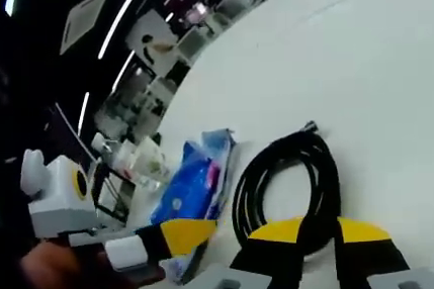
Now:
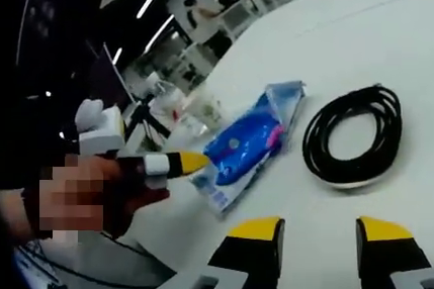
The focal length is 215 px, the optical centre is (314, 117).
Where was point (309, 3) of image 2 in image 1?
[254, 21]
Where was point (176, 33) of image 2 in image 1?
[139, 69]
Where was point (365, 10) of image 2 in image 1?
[304, 21]
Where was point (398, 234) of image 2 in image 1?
on the gripper
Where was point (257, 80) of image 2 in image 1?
[200, 122]
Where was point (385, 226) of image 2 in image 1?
on the gripper
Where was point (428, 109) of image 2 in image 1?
[377, 150]
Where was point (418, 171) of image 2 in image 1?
hidden
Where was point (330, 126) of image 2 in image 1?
[261, 185]
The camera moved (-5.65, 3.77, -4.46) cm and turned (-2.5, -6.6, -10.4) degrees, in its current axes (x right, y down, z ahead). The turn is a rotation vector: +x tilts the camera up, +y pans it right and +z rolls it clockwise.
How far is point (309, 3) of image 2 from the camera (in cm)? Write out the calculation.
Match in image 1: (254, 21)
Lens distortion: too large to triangulate
Depth ≈ 77.7 cm
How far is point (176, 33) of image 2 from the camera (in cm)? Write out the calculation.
Match in image 1: (139, 69)
Lens distortion: too large to triangulate
Depth ≈ 362.2 cm
